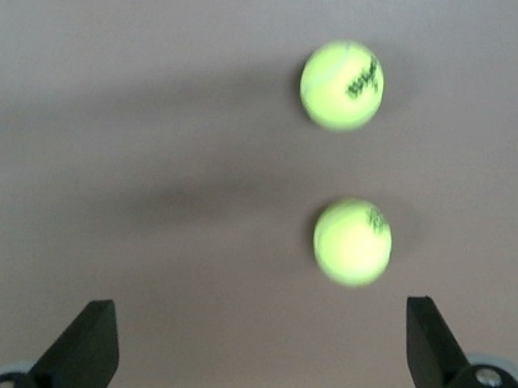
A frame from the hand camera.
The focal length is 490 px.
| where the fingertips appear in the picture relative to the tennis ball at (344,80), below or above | Below. |
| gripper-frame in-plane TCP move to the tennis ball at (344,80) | 5.1 cm right, 7.1 cm up. |
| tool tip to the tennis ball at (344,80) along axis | 22.2 cm. |
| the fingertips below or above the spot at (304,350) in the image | Above. |
